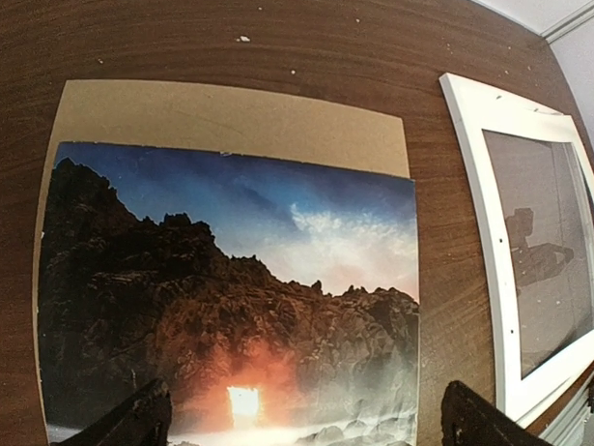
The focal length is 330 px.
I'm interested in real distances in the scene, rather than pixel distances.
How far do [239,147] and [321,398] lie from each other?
0.20 m

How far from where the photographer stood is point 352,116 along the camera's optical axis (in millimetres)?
276

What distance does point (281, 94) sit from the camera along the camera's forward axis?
25.8cm

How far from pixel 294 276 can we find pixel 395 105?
0.20 m

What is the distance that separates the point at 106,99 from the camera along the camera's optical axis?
0.690ft

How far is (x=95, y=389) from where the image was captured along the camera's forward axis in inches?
6.73

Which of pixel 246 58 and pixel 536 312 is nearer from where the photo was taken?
pixel 246 58

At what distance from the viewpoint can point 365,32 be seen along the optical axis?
0.31 metres

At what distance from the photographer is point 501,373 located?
0.28 metres

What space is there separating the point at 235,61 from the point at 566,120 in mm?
598

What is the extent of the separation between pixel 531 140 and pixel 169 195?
47.7 centimetres

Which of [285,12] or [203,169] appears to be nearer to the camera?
[203,169]

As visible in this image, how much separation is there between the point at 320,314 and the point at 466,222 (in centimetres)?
18.3

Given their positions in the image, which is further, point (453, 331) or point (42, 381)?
point (453, 331)

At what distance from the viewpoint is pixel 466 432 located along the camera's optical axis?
2.85 inches

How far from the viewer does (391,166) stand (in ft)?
0.92

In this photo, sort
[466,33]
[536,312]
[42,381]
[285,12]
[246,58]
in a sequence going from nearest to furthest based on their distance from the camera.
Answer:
[42,381]
[246,58]
[285,12]
[536,312]
[466,33]

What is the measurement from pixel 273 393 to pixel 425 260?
171 mm

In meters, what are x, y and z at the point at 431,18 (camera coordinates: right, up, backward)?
(0.182, 0.281, -0.361)

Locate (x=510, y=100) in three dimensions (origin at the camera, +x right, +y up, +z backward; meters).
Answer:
(0.297, 0.175, -0.367)

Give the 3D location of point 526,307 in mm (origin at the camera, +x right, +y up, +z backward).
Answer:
(277, -99, -315)

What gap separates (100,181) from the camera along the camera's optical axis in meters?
0.20

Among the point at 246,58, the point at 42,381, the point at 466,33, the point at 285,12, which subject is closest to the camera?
the point at 42,381
